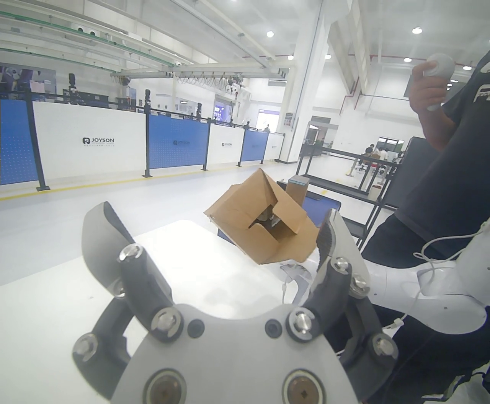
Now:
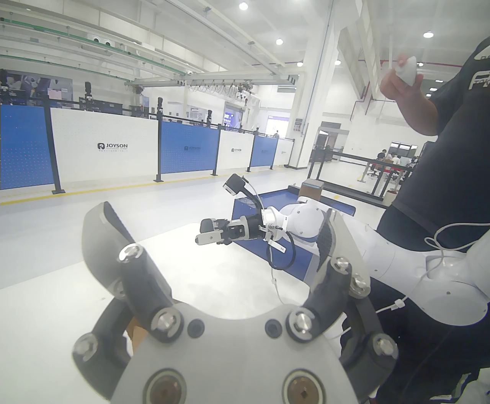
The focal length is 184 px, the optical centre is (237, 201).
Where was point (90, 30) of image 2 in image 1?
[74, 19]
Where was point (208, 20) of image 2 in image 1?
[197, 10]
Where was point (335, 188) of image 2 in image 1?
[323, 183]
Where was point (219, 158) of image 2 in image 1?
[209, 153]
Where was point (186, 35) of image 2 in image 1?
[174, 25]
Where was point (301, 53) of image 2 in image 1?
[291, 46]
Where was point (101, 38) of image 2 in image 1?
[85, 28]
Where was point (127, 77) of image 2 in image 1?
[113, 68]
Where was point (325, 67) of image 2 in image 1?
[315, 60]
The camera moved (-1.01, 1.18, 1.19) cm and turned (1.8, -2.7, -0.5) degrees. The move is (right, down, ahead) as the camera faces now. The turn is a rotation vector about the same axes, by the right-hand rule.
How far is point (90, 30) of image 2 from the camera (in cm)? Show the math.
Match in image 1: (74, 19)
Lens distortion: too large to triangulate
Depth ≈ 394.5 cm
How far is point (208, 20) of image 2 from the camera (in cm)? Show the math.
Match in image 1: (197, 10)
Lens distortion: too large to triangulate
Depth ≈ 415.2 cm
